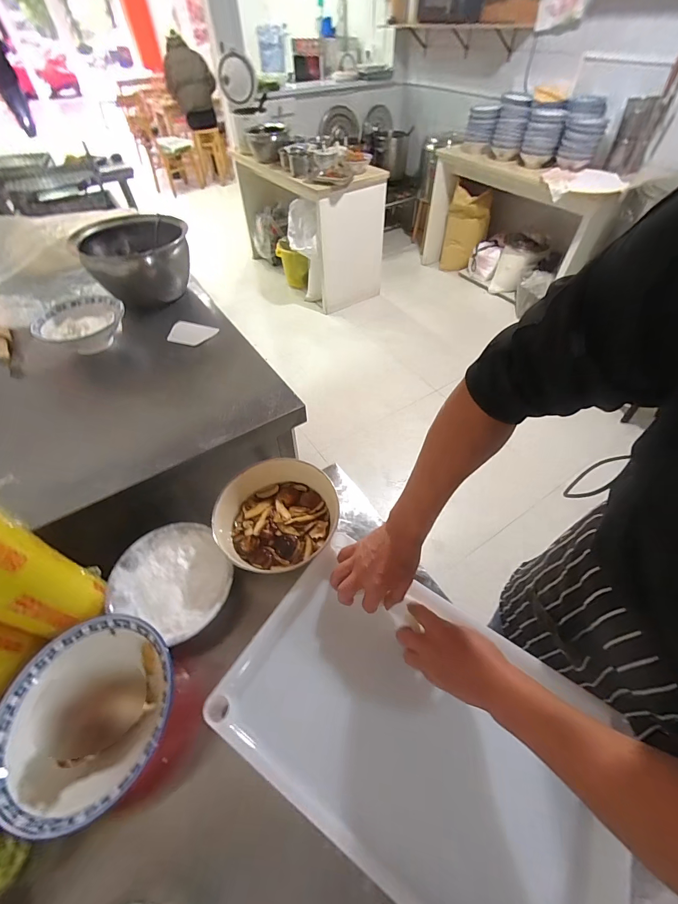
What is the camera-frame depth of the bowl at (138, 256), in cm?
95.9
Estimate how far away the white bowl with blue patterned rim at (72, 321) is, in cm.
84.2
